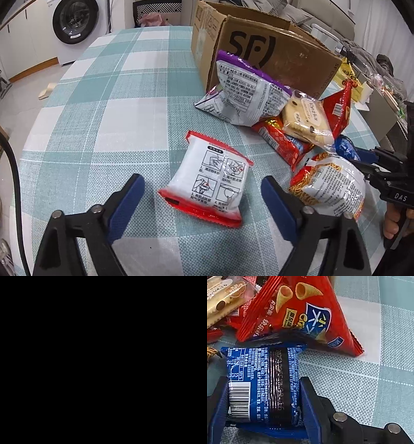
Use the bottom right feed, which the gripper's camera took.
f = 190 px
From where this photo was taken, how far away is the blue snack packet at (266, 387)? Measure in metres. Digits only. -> 0.107
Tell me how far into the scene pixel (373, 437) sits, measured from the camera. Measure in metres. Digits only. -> 0.078
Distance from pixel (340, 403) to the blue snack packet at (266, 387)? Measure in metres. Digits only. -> 0.057
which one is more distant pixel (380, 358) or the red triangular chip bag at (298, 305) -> pixel (380, 358)
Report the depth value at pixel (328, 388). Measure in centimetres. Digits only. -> 14.0
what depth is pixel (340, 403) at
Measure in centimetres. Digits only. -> 13.3
